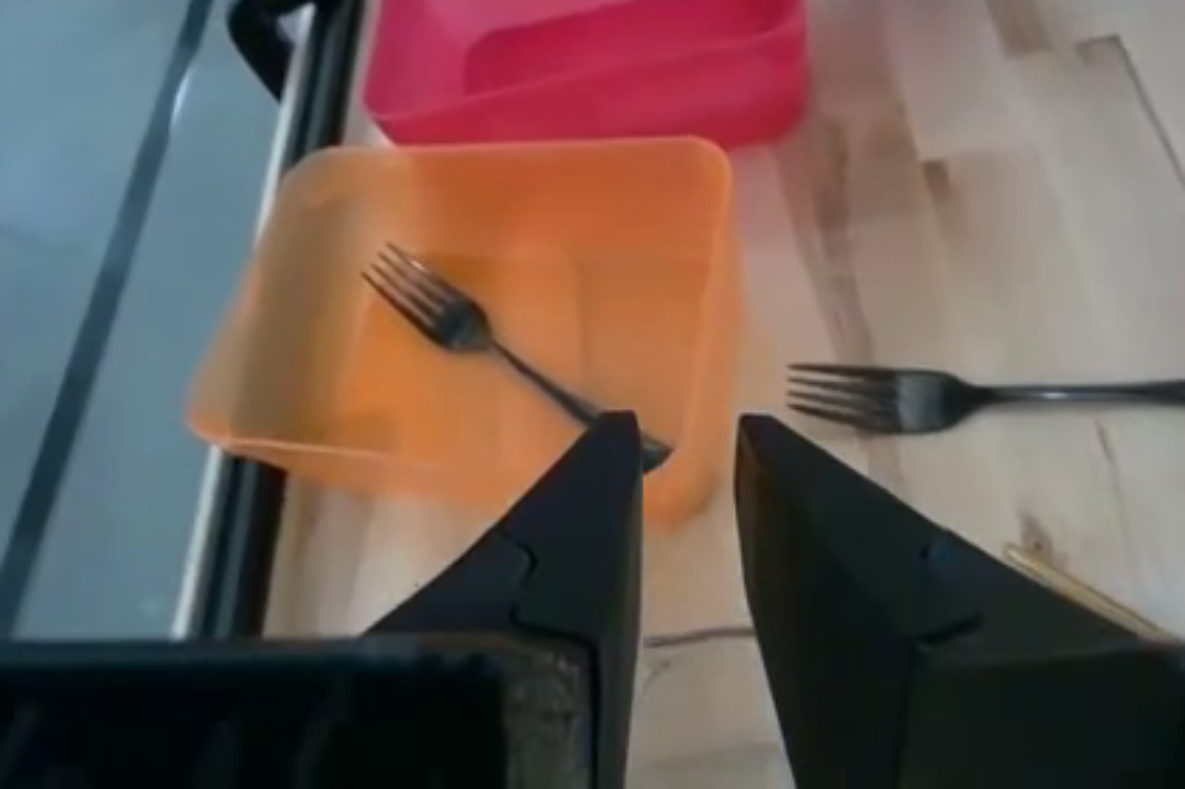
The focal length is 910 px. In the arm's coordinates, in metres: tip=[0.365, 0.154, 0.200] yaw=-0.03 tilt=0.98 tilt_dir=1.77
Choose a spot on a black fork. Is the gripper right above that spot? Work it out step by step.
Black fork: pixel (501, 352)
Going straight down, the gripper lands at: (865, 718)
Error right in the image ~ -0.121 m
Error up in the image ~ 0.141 m
Image right, in the arm's axes = (cos(yaw), sin(yaw)) = (cos(-0.03), sin(-0.03)) = (1.000, -0.030)
Image up, in the arm's axes = (-sin(yaw), cos(yaw)) = (0.030, 1.000)
Move = error right * image right + error up * image up = -0.121 * (1.000, -0.030) + 0.141 * (0.030, 1.000) = (-0.117, 0.145) m
Target = tip + move = (0.365, 0.154) + (-0.117, 0.145) = (0.248, 0.299) m
Length of the move = sqrt((-0.117)**2 + 0.145**2) = 0.186 m
Lined up (within 0.02 m)? 0.186 >= 0.02, so no
